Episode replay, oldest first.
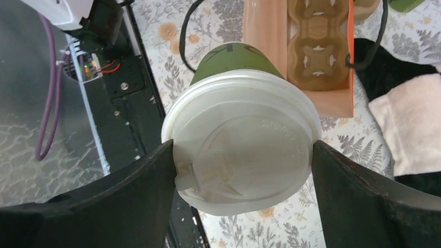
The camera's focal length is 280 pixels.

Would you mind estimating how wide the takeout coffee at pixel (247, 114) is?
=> 3.2 inches
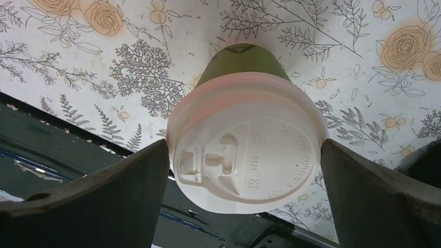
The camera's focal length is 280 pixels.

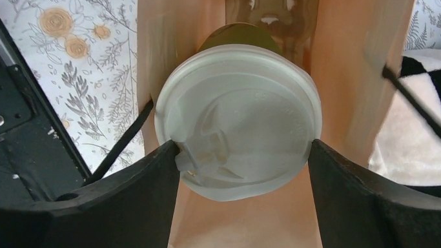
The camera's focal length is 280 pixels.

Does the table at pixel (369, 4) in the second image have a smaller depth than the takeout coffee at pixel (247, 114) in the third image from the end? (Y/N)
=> N
